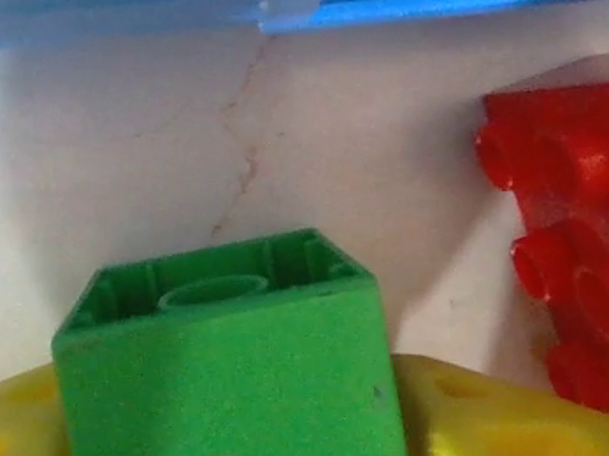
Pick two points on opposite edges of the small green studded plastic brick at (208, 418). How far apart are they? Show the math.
True span ≈ 3.1 cm
Edges: (71, 443), (394, 386)
Span in the image = sqrt((394 - 71)^2 + (443 - 386)^2) = 328 px
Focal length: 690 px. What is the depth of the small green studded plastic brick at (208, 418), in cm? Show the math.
Depth = focal length * true span / span in the image = 690 * 3.1 / 328 = 6.5 cm
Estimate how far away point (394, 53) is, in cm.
9.8
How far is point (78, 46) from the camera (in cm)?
9.4
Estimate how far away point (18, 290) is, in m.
0.094
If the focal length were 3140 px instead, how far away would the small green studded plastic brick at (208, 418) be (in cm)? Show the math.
Depth = focal length * true span / span in the image = 3140 * 3.1 / 328 = 29.7 cm
